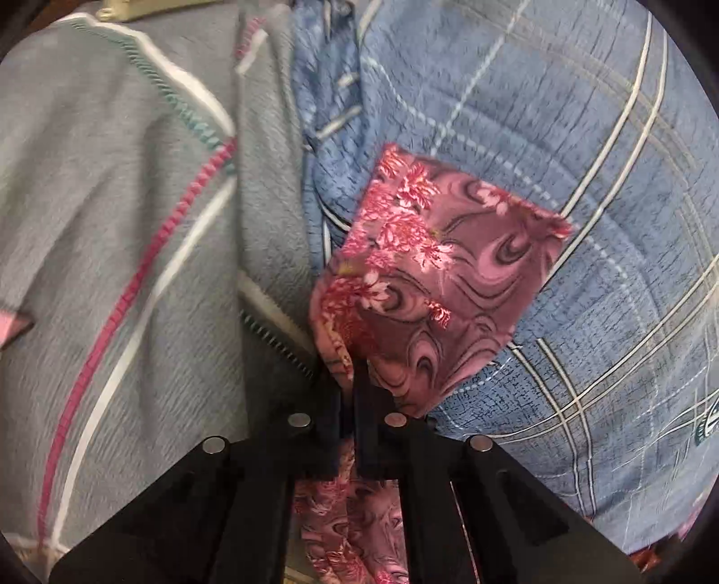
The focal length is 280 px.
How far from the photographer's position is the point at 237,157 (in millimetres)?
90

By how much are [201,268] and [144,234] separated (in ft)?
0.08

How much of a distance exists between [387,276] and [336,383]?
4.6 centimetres

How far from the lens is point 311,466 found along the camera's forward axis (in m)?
0.06

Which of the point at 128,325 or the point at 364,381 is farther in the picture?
the point at 364,381

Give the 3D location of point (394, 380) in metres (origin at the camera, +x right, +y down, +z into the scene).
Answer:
(0.019, 0.037, 0.114)

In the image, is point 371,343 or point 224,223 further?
point 371,343

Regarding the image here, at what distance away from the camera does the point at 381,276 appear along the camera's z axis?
0.358 feet

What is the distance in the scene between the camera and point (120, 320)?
0.201 ft

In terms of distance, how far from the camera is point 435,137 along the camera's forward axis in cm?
10.7

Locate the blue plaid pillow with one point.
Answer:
(584, 135)

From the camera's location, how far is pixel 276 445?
0.216 ft

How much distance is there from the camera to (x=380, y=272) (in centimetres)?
10.9

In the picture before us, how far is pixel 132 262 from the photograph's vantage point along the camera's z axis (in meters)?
0.07

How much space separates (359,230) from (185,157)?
2.95 inches

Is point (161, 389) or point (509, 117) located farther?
point (509, 117)

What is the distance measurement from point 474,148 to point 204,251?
119mm

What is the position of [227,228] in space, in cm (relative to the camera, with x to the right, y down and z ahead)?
(-4.3, -2.3, 8.8)
